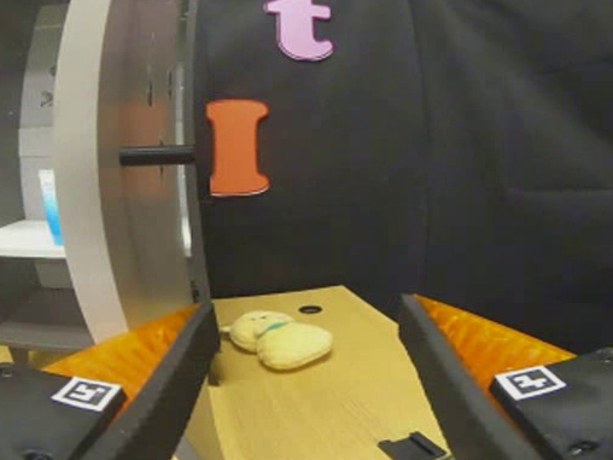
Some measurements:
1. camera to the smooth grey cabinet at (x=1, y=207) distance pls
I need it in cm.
60.6 cm
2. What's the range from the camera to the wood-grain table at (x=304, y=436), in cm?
48.2 cm
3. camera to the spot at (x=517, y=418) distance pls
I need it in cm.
7.1 cm
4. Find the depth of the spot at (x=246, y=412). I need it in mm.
532 mm
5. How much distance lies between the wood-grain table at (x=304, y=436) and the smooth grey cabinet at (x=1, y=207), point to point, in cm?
70.3 cm
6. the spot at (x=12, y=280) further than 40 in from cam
no
